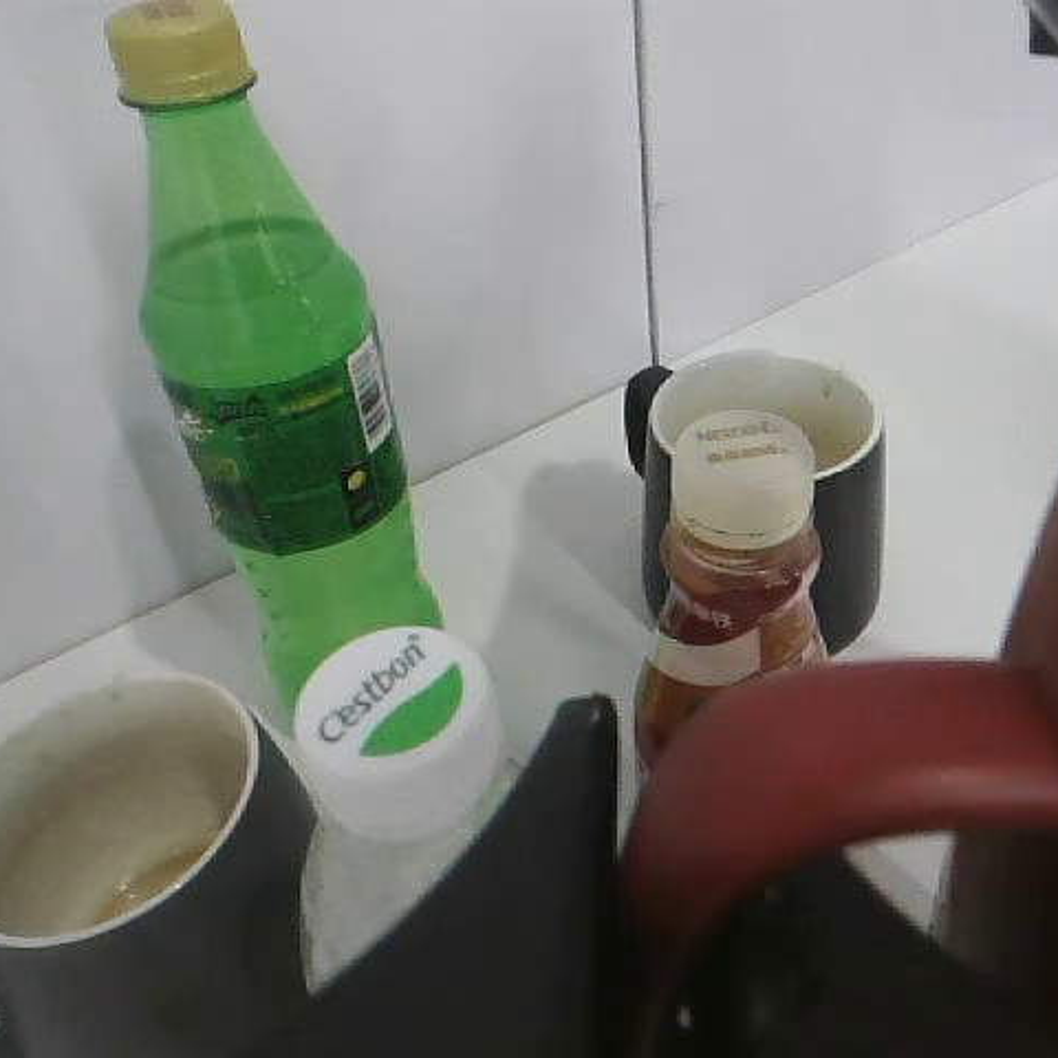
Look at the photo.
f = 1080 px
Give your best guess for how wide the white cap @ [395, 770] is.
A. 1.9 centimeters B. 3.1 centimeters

B

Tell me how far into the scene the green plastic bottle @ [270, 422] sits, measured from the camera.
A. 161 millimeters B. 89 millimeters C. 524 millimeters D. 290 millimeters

D

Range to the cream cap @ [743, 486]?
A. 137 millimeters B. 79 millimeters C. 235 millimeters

C

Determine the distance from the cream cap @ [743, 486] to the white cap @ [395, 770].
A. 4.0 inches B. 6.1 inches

A

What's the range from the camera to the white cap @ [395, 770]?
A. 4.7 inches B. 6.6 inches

B

